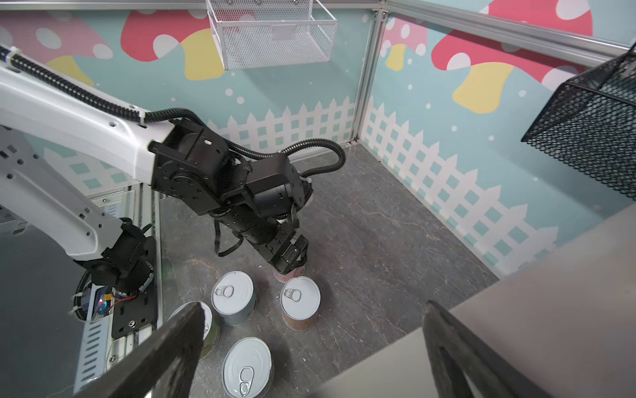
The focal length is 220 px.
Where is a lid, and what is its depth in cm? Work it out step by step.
Location: (301, 292)
Endpoints: (281, 303), (320, 293)
Size in the image = √((320 - 281)² + (303 - 293)²) = 40 px
Real size ≈ 7.4 cm
Distance = focal length · real size / size in the image = 220 · 7.4 / 40 = 40.7 cm
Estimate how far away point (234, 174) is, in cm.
28.5
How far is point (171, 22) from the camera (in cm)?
48.1
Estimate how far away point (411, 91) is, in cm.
66.6
